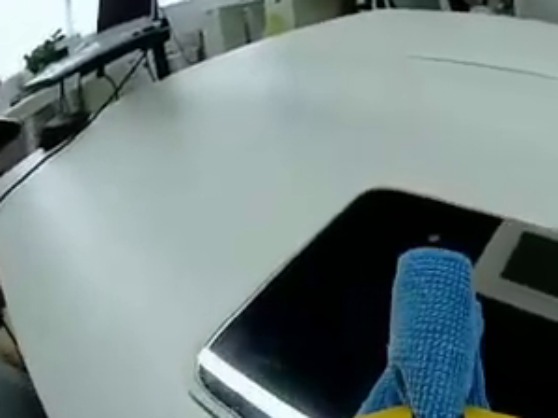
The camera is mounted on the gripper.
Question: Any blue cleaning cloth in view?
Answer: Yes

Question: How far does the spot at pixel (237, 280) lie from the point of view of this shot?
Answer: 20.7cm

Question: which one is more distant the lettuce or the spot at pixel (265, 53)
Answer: This photo doesn't show any lettuce.

Question: Check whether the distance from the camera to the spot at pixel (251, 167) exceeds 44cm.
Answer: No

